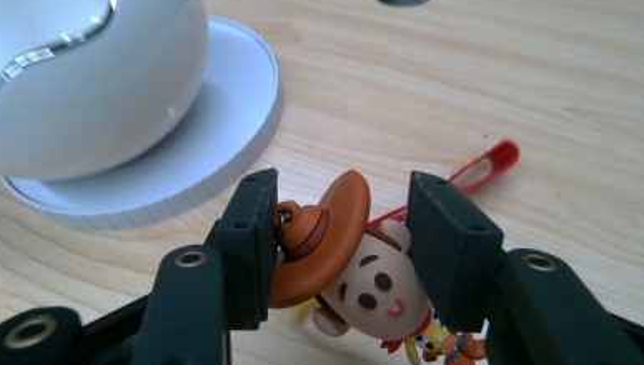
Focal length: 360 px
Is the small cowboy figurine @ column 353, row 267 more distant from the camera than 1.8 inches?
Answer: Yes.
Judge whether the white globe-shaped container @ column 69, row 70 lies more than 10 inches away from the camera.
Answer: No.
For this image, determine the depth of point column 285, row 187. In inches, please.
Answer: 7.3 inches.
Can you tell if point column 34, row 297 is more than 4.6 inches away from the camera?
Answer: Yes.
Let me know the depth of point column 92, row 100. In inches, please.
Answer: About 5.0 inches.
